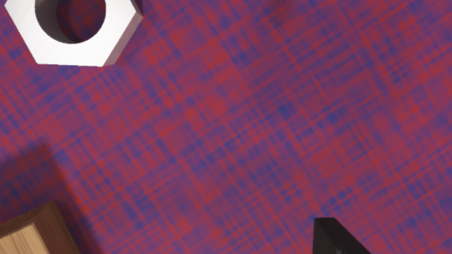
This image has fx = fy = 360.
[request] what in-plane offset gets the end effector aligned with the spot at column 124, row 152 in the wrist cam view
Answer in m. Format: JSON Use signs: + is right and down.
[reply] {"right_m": -0.017, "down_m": -0.008}
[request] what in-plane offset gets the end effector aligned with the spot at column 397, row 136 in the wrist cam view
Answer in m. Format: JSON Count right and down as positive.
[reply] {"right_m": 0.097, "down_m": -0.014}
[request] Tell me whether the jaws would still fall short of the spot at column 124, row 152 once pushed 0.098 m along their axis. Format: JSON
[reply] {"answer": false}
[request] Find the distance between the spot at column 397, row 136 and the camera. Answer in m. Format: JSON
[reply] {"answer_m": 0.153}
